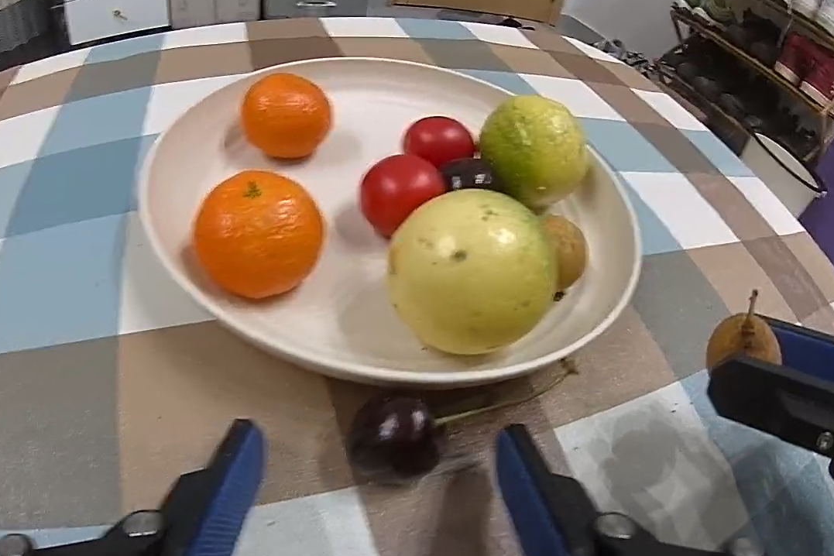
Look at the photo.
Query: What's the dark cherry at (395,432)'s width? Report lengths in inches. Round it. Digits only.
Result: 1
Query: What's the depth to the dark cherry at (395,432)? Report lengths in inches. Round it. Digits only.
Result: 5
